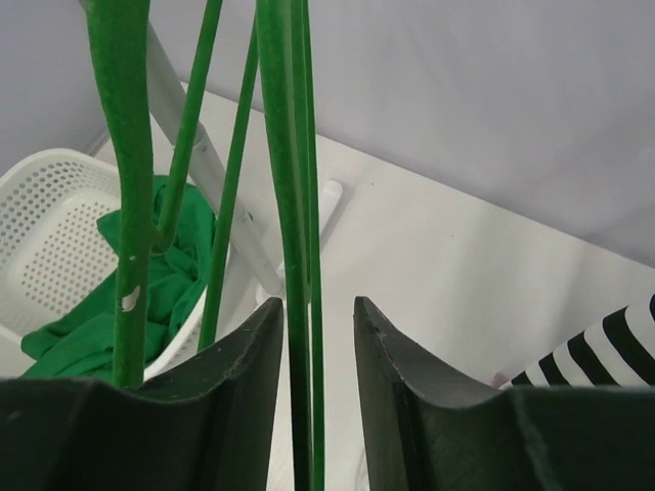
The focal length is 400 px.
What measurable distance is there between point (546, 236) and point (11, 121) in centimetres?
80.1

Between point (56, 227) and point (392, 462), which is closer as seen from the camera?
point (392, 462)

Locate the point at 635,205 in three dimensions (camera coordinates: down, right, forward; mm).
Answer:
(-53, 371, 478)

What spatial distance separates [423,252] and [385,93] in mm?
220

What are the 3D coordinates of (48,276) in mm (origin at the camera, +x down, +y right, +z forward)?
(40, -404, 575)

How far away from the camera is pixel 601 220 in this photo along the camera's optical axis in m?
0.524

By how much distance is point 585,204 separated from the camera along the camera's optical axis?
51.5 cm

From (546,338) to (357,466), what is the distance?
28.6 centimetres

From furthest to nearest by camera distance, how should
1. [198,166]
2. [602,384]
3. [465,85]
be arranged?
[465,85] → [602,384] → [198,166]

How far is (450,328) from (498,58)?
321mm

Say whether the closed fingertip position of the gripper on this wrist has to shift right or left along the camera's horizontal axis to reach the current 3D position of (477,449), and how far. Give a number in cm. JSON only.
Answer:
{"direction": "right", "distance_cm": 1.8}

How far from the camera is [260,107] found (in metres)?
0.671

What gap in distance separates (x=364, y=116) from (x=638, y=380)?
17.44 inches

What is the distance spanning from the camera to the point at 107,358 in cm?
44.1

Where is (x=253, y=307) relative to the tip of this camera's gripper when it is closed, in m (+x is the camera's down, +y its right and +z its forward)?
(0.060, -0.097, 0.398)

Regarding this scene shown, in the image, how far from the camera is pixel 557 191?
20.54 inches

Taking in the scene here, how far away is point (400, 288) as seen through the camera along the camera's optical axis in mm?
547

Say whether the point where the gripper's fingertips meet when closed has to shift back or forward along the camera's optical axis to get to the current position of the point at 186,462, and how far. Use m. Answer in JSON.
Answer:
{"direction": "back", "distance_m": 0.097}

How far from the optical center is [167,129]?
20.6 cm

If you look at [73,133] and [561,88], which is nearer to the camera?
[561,88]

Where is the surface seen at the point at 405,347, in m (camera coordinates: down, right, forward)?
(0.023, 0.019, 0.095)

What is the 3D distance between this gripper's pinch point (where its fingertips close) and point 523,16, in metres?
0.361

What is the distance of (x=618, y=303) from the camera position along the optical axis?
0.523 m

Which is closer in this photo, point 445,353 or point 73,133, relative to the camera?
point 445,353

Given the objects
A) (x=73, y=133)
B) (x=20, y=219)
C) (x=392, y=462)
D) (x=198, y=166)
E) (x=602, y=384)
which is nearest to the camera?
(x=392, y=462)

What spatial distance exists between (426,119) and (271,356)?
0.483 m

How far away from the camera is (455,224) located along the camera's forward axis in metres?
0.579
